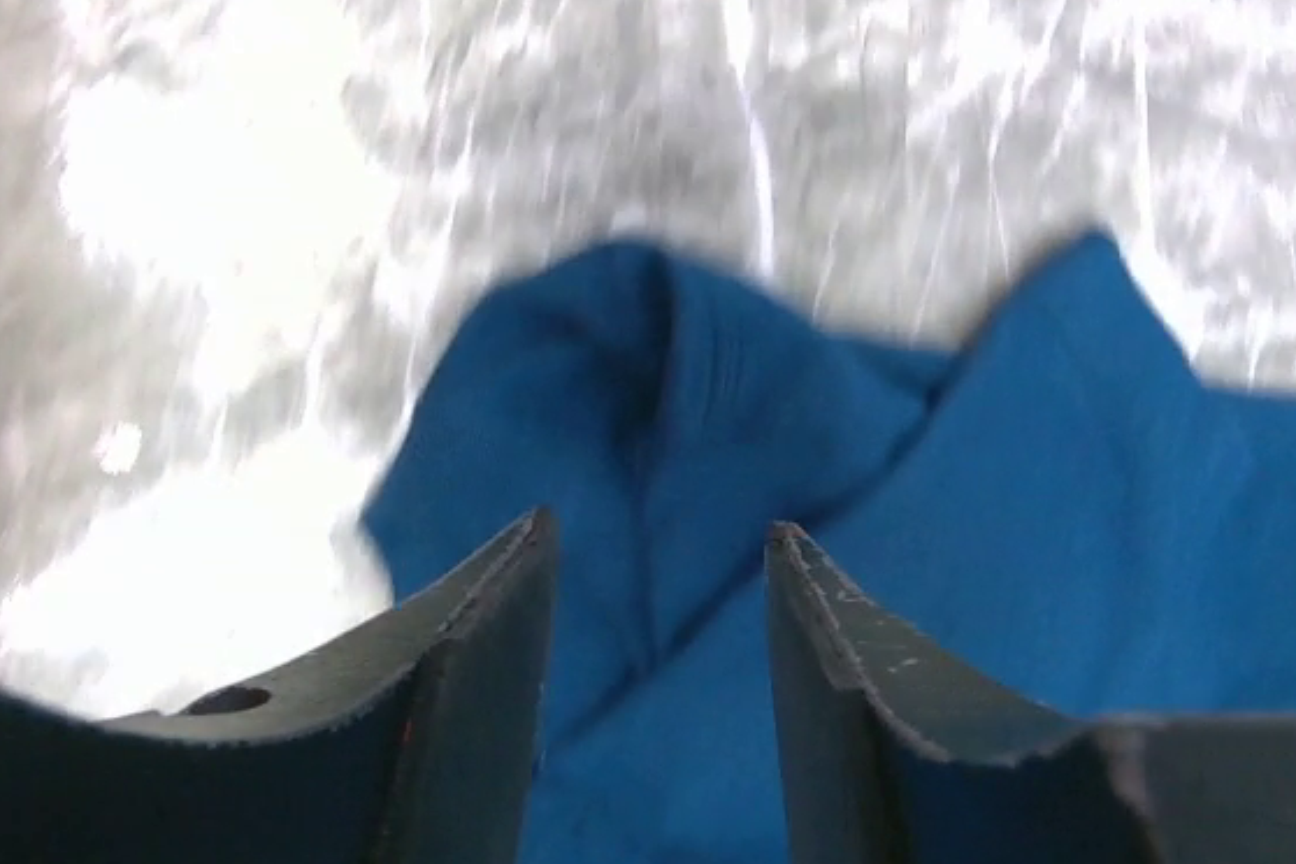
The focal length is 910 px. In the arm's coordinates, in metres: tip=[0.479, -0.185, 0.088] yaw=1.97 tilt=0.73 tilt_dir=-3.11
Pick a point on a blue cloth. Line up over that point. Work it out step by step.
Blue cloth: at (1125, 535)
Where the gripper would land: (589, 454)
Offset right in the picture ≈ 0.152 m
Offset up in the picture ≈ -0.033 m
Picture right, in the arm's axes = (cos(yaw), sin(yaw)) = (cos(1.97), sin(1.97)) = (-0.389, 0.921)
Picture up, in the arm's axes = (-sin(yaw), cos(yaw)) = (-0.921, -0.389)
Move = offset right × picture right + offset up × picture up = 0.152 × (-0.389, 0.921) + (-0.033) × (-0.921, -0.389) = (-0.029, 0.153) m
Target = tip + move = (0.479, -0.185) + (-0.029, 0.153) = (0.450, -0.032) m
Length of the move = √((-0.029)² + 0.153²) = 0.156 m
Lined up to begin with (within 0.02 m)? 0.156 ≥ 0.02, so no
